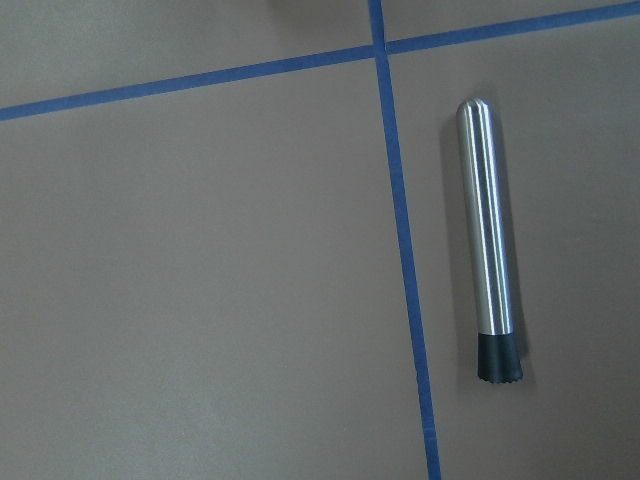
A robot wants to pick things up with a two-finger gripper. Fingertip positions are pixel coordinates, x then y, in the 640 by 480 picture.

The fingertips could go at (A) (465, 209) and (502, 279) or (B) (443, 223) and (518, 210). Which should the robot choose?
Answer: B

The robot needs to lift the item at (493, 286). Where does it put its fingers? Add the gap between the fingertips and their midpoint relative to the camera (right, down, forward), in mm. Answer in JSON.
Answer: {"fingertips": [[450, 245], [517, 238]], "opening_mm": 49, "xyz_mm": [123, 0, 350]}

